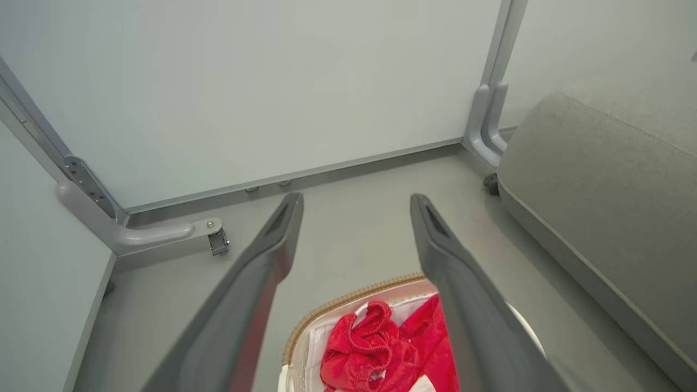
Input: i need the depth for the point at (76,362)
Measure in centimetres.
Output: 37.7 cm
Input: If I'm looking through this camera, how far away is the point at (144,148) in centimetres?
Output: 55.4 cm
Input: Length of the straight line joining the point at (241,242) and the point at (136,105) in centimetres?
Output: 36.0 cm
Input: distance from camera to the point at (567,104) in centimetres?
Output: 45.9 cm
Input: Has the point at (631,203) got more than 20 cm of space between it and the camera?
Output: Yep
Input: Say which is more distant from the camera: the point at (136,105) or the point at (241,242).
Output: The point at (241,242)
